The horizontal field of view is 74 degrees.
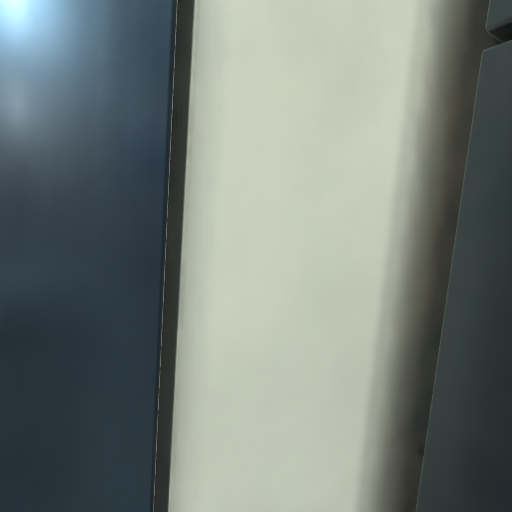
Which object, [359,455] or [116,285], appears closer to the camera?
[116,285]

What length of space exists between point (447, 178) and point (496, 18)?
0.481 ft

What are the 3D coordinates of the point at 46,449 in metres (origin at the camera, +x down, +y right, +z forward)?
(0.086, -0.093, 0.152)

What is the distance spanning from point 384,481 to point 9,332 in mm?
385

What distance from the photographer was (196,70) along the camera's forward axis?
20.2 centimetres

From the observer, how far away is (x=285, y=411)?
275 millimetres

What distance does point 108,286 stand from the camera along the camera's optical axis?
15.6 centimetres

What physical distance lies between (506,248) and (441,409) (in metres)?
0.126

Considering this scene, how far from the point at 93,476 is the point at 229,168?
18.3cm

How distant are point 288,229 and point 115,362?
0.146 metres

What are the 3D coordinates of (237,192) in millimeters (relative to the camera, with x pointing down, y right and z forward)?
(-42, -12, 226)

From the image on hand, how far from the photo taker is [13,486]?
147mm

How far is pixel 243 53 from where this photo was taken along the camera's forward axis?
0.706 ft

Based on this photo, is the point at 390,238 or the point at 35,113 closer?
the point at 35,113

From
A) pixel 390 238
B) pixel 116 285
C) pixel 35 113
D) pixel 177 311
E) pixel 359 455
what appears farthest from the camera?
pixel 359 455

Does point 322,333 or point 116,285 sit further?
point 322,333

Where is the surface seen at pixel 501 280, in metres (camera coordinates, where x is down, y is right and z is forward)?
(0.016, 0.158, 0.220)

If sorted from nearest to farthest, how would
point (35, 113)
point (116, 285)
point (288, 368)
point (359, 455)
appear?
point (35, 113)
point (116, 285)
point (288, 368)
point (359, 455)

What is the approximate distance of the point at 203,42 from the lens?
0.661 feet

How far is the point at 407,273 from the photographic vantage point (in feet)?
1.086

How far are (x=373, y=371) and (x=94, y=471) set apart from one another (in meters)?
0.249

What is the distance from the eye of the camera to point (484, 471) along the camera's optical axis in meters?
0.228

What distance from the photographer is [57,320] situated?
0.147 metres
